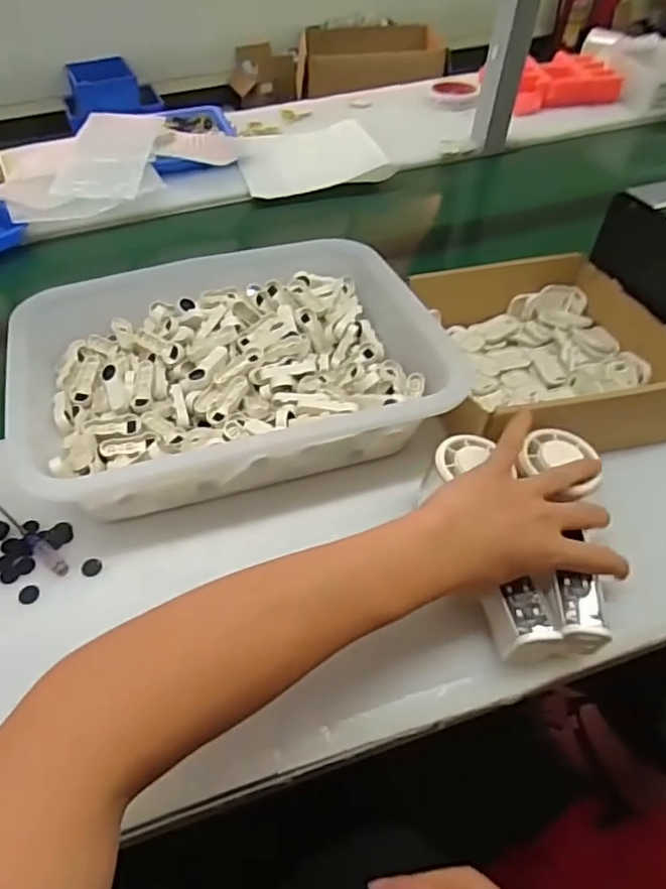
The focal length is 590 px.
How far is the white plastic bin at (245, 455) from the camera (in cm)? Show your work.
Opposite edges: (4, 444), (458, 346)
Physical span ≈ 42.2 cm
Span in the image = √((458 - 4)² + (444 - 346)²) = 464 px
Depth = focal length · physical span / span in the image = 590 · 42.2 / 464 = 53.7 cm
